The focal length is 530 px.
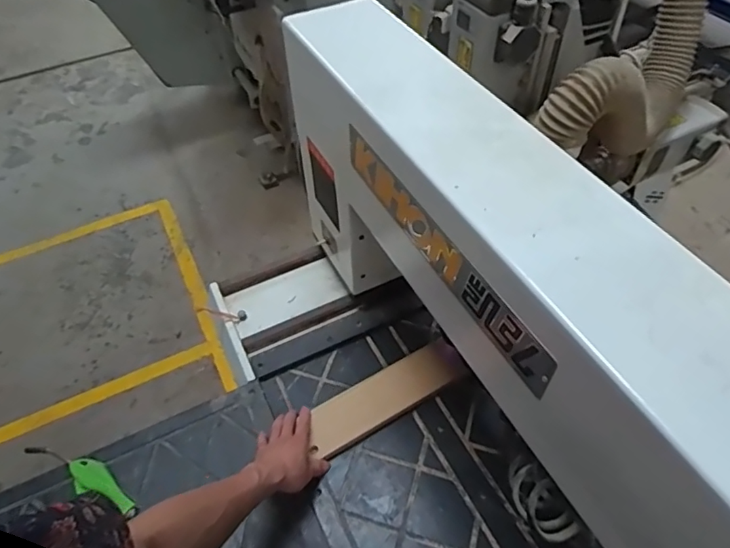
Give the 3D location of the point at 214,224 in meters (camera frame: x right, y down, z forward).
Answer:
(-0.644, -0.214, 2.254)

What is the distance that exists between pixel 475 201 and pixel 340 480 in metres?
0.516

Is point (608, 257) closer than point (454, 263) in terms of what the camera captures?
Yes

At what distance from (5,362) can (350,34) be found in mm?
1789

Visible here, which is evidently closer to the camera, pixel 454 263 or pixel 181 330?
pixel 454 263

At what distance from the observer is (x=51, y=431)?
68.51 inches

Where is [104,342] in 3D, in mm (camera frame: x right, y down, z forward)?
(-953, 252, 1927)

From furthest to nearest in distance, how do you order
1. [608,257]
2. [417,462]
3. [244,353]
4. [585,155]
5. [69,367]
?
1. [69,367]
2. [585,155]
3. [244,353]
4. [417,462]
5. [608,257]

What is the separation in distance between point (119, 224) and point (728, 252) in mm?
2418

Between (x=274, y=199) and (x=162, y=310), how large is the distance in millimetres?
650

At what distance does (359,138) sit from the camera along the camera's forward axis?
0.654 m

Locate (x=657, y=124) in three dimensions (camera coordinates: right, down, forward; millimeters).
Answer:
(564, -289, 1016)

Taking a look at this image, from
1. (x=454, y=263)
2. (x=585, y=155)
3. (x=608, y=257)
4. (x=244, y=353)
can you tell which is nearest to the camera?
(x=608, y=257)

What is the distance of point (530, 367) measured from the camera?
0.478m

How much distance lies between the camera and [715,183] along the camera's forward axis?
222.4 centimetres

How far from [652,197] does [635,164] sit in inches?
17.87

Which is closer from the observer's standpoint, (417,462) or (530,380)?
(530,380)

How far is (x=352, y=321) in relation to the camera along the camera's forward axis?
3.228ft

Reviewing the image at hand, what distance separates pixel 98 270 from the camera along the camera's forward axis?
83.57 inches

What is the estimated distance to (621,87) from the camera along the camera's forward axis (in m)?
0.802

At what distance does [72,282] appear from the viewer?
2.076 meters

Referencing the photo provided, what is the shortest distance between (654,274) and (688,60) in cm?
80.3

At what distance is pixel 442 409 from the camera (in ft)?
2.875
